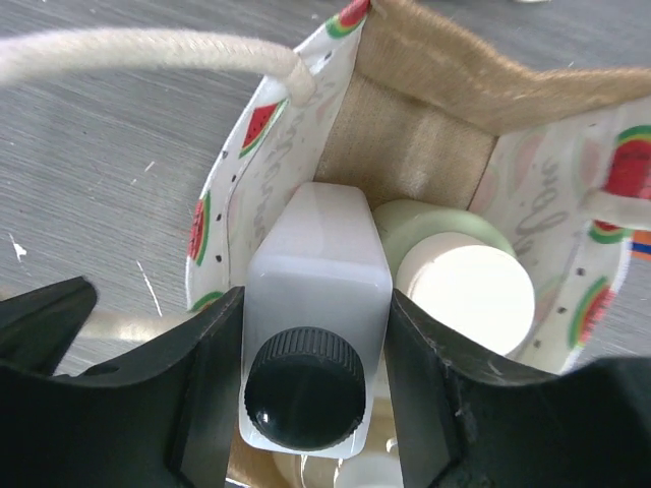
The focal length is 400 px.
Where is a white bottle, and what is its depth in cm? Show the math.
Pixel: (317, 299)
Edges: (245, 309), (385, 329)
Apparent size = √((385 − 245)² + (329 − 309)²) = 141 px
Actual size ≈ 4.5 cm
Depth = focal length × actual size ÷ apparent size = 400 × 4.5 ÷ 141 = 12.8 cm
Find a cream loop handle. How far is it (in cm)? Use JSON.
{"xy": [42, 55], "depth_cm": 9.4}
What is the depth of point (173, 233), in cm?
30.9
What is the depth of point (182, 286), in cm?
31.6
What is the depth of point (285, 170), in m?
0.235
